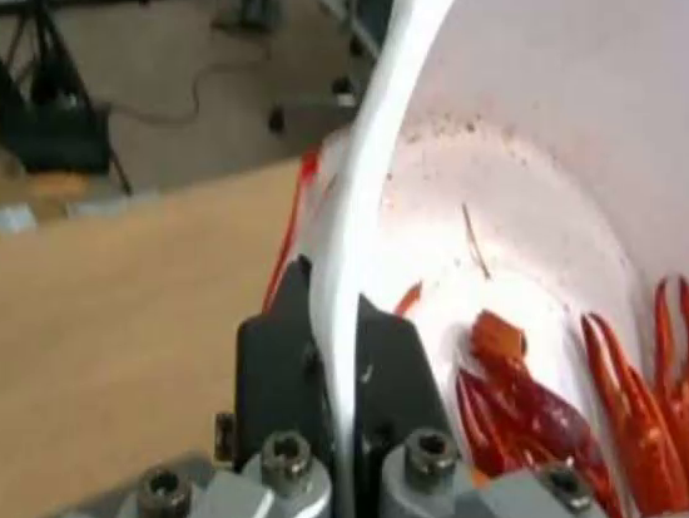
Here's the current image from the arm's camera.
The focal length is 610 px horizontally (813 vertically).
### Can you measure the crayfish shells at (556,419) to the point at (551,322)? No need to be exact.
It comes to 3 cm.

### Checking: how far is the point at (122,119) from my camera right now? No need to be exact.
Close to 216 cm.

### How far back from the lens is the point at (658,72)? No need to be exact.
Looks like 23 cm.

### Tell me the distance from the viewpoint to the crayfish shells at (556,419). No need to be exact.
Estimated at 21 cm.

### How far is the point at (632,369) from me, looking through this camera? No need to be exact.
Its depth is about 24 cm.

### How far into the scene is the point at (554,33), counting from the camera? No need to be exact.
Maybe 22 cm.

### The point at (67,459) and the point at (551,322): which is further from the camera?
The point at (67,459).

